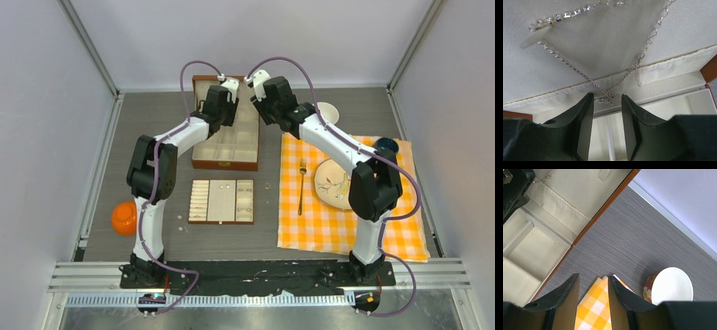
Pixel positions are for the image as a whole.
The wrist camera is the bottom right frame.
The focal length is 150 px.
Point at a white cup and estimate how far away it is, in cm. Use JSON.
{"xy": [669, 286], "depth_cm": 36.4}
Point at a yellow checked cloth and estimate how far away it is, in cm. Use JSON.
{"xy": [598, 314], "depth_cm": 32.7}
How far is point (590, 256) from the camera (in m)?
0.336
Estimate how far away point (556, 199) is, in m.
0.221
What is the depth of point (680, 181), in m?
0.339
